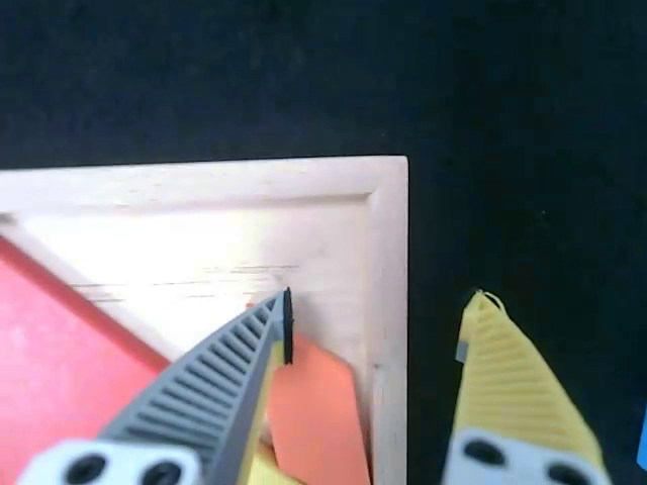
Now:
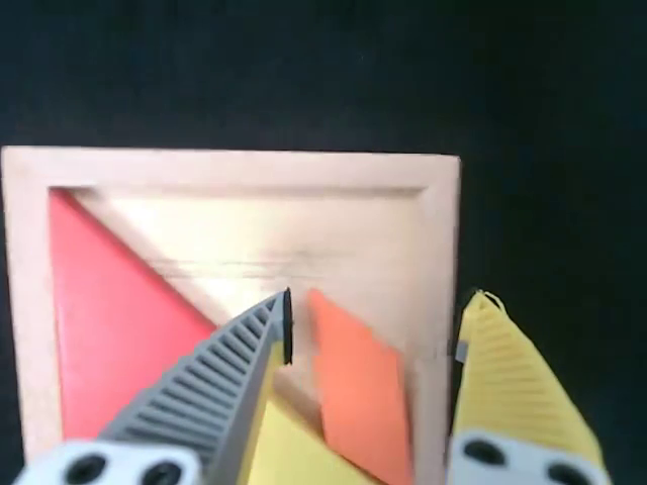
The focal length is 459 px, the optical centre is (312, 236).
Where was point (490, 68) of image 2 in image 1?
[437, 58]
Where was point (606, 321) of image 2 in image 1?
[577, 323]
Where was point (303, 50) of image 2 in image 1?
[228, 49]
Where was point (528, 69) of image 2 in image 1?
[479, 56]
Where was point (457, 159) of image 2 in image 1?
[404, 159]
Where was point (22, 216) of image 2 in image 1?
out of view
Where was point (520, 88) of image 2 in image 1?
[471, 78]
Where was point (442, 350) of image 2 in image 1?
[397, 361]
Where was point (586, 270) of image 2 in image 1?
[554, 270]
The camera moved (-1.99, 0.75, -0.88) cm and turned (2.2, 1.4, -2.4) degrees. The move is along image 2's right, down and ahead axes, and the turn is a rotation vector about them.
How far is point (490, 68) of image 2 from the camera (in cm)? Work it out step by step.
Same point in image 1: (437, 58)
Lens distortion: small
With the camera's turn undone = (437, 58) rotated by (-2.2, -1.4, 2.4) degrees = (430, 84)
Disparity in x = 430 − 490 = -60 px
Pixels from centre = 430 − 312 = 118 px
Depth = (focal length × move right − pixels from centre × move ahead) ÷ disparity = (459 × (-1.99) − 118 × (-0.88)) ÷ (-60) = (-913.41 − (-103.84)) ÷ (-60) = -809.57 ÷ (-60) = 13.5 cm
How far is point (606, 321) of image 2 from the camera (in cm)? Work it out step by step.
Same point in image 1: (577, 323)
Lens distortion: small
With the camera's turn undone = (577, 323) rotated by (-2.2, -1.4, 2.4) degrees = (560, 351)
Disparity in x = 560 − 606 = -46 px
Pixels from centre = 560 − 312 = 248 px
Depth = (focal length × move right − pixels from centre × move ahead) ÷ disparity = (459 × (-1.99) − 248 × (-0.88)) ÷ (-46) = (-913.41 − (-218.24)) ÷ (-46) = -695.17 ÷ (-46) = 15.1 cm
